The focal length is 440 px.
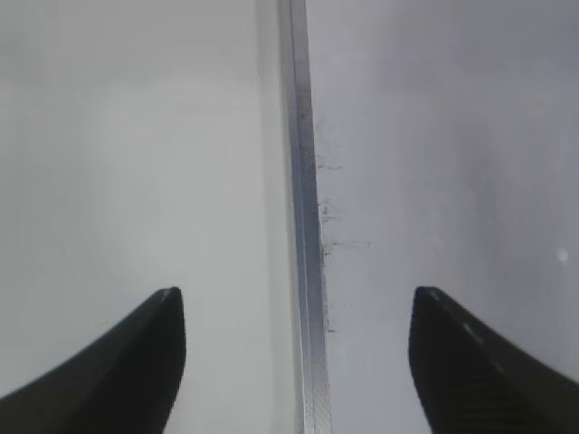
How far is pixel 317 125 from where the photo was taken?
0.931ft

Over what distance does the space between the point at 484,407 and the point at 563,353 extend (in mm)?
275

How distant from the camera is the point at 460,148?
0.300m

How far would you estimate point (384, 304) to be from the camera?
28.0cm

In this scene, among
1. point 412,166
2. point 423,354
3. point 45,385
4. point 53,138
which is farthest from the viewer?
point 412,166

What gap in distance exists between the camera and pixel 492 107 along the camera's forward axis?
1.009 feet

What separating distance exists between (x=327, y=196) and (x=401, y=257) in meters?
0.062

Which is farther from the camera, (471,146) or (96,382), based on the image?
(471,146)

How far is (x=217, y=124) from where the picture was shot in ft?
0.923

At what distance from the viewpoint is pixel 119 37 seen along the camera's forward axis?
277mm

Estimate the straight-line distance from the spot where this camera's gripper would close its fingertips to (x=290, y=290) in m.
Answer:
0.159

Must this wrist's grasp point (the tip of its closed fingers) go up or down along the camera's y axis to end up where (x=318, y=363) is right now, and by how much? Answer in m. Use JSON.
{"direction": "down", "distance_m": 0.065}

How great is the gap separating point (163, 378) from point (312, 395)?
7.25 inches

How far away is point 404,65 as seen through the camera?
0.980 feet

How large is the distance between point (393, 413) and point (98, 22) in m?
0.301

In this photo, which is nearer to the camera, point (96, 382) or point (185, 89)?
point (96, 382)

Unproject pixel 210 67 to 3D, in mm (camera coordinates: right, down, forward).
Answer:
(-51, -86, 285)

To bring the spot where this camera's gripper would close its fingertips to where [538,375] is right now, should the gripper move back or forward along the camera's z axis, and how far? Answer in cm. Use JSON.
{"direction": "back", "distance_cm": 4.4}

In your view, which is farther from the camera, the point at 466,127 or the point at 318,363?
the point at 466,127

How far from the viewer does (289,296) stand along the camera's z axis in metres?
0.278

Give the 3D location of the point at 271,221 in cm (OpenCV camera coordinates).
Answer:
(-1.1, 1.2, 28.1)

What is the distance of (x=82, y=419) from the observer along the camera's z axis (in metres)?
0.066

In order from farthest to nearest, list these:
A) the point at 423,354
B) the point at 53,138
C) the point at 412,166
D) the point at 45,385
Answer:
the point at 412,166
the point at 53,138
the point at 423,354
the point at 45,385

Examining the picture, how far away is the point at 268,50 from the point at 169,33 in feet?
0.206

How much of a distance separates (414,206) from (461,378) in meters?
0.209

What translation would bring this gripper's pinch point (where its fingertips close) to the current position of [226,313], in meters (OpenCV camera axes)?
(-0.040, 0.036, 0.150)

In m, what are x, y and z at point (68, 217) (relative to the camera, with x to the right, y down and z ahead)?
(-0.128, 0.009, 0.260)
